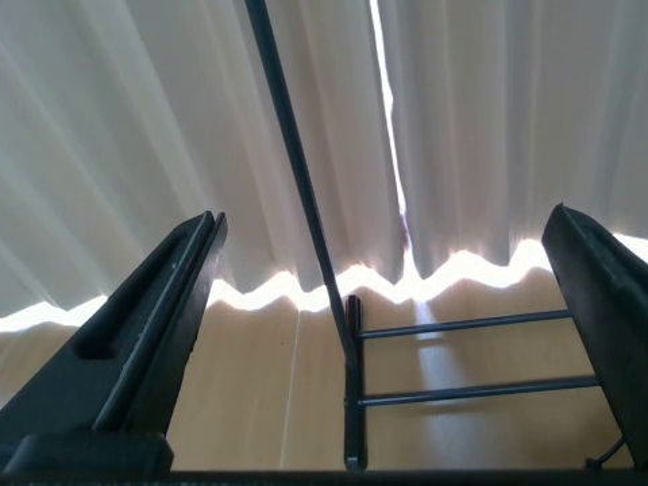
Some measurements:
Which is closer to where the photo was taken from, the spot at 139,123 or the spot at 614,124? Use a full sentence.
The nearer to the camera, of the spot at 139,123 and the spot at 614,124, is the spot at 614,124.
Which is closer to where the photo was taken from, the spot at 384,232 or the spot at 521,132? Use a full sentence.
The nearer to the camera, of the spot at 384,232 and the spot at 521,132, is the spot at 521,132.
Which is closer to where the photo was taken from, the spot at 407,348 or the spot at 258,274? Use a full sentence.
The nearer to the camera, of the spot at 407,348 and the spot at 258,274, is the spot at 407,348.
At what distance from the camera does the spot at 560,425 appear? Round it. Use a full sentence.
The range from the camera to the spot at 560,425 is 76 cm.
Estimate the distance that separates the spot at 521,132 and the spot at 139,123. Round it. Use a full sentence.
The segment joining the spot at 521,132 and the spot at 139,123 has a length of 75 cm.
